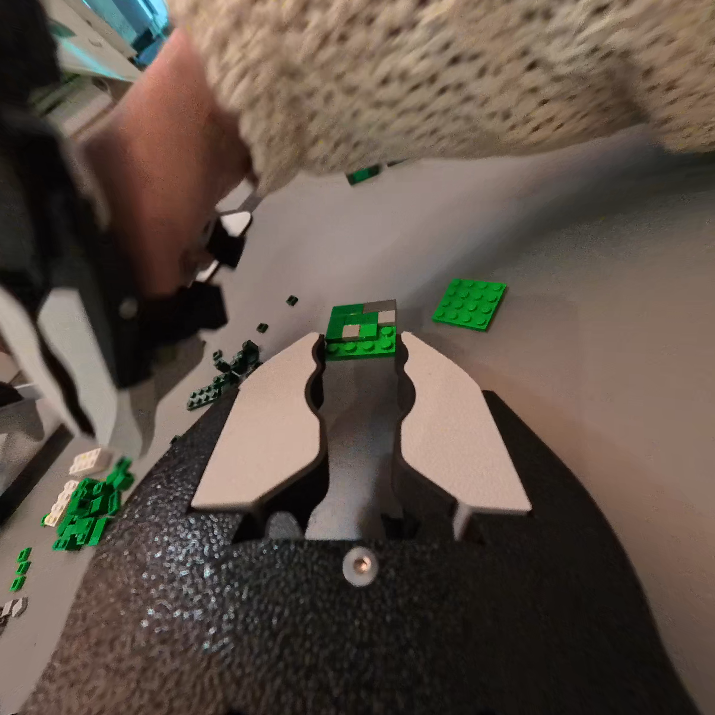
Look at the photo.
Query: Is distance camera to the bare green square plate located at (x=470, y=305) smaller than 7 centimeters? Return a boolean.
Result: false
Query: Between the knitted sleeve located at (x=425, y=77) and the point at (x=373, y=147), what's closest to the camera? Tell me briefly.
Result: It's the knitted sleeve located at (x=425, y=77).
Query: Would you say the point at (x=12, y=422) or the point at (x=711, y=555) is farther from the camera? Tell me briefly.
Result: Probably the point at (x=12, y=422).
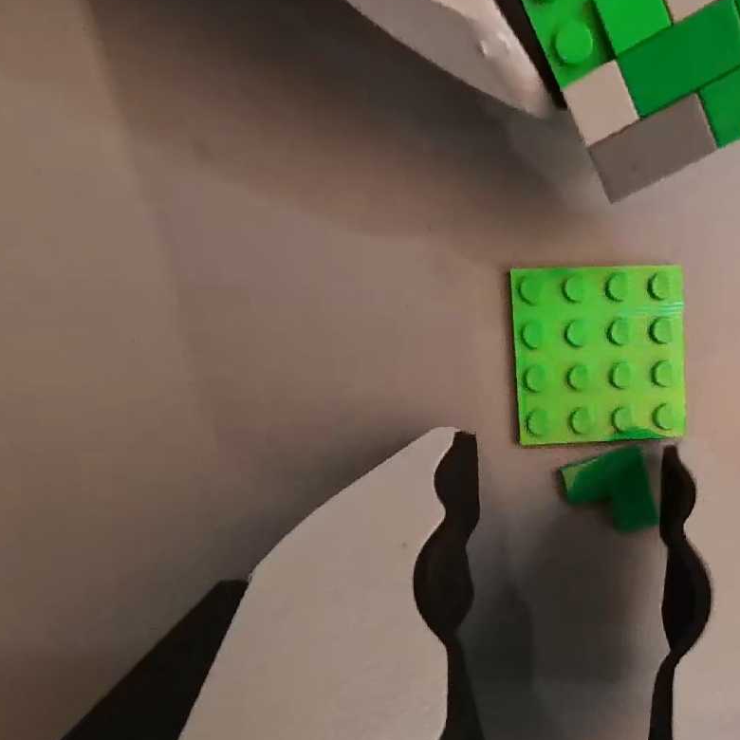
Query: Is distance camera to the small green corner tile located at (x=613, y=483) smaller than 20 centimeters? Return a boolean.
Result: true
Query: Between the point at (x=323, y=466) and the point at (x=169, y=729), what's closest to the camera? Tell me briefly.
Result: It's the point at (x=169, y=729).
Query: Would you say the point at (x=473, y=633) or the point at (x=363, y=716) is farther from the camera? Tell me briefly.
Result: Probably the point at (x=473, y=633).
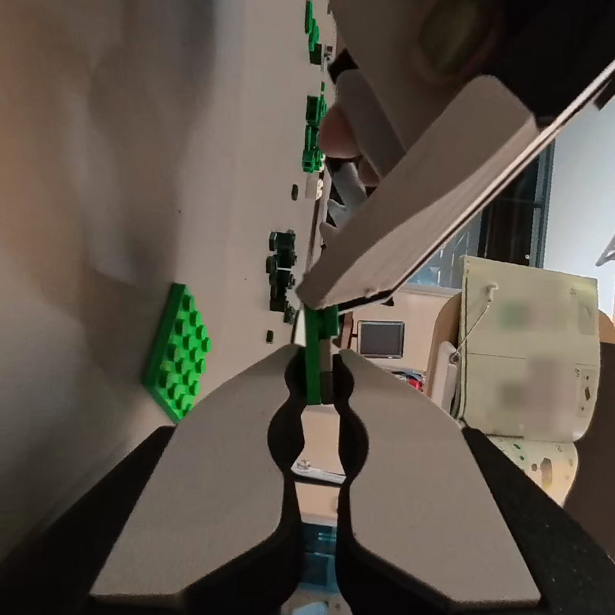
Query: Is distance camera to the point at (x=39, y=562) smaller than 10 centimeters? Return a boolean.
Result: true
Query: Between the point at (x=14, y=215) and the assembly located at (x=314, y=343), what's closest to the camera? Tell me briefly.
Result: It's the point at (x=14, y=215).
Query: Would you say the point at (x=421, y=318) or the bright green studded plate located at (x=180, y=355) is farther from the camera? Tell me briefly.
Result: Probably the point at (x=421, y=318).
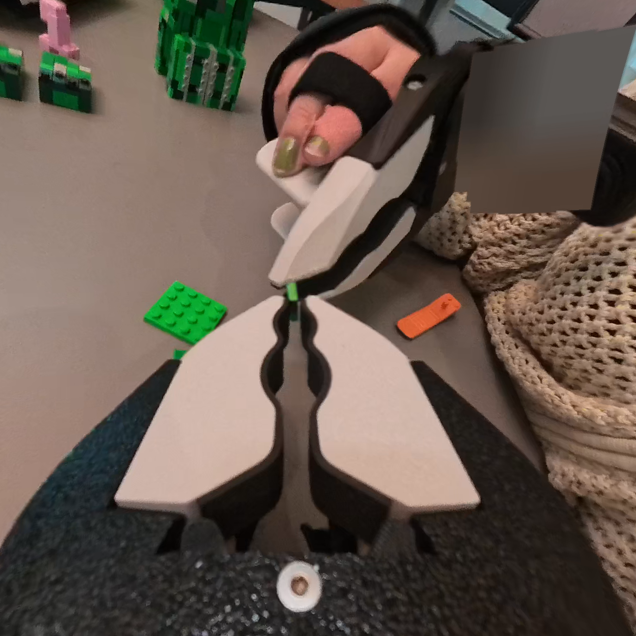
Query: Is distance camera to the green plate located at (x=185, y=312) smaller than 40 centimeters? Return a boolean.
Result: true
Query: Between the point at (x=191, y=571) and the point at (x=162, y=450), what's closest to the camera? Tell me briefly.
Result: It's the point at (x=191, y=571).
Query: Would you say the point at (x=411, y=385) or the point at (x=179, y=314) is farther from the camera? Tell me briefly.
Result: Probably the point at (x=179, y=314).
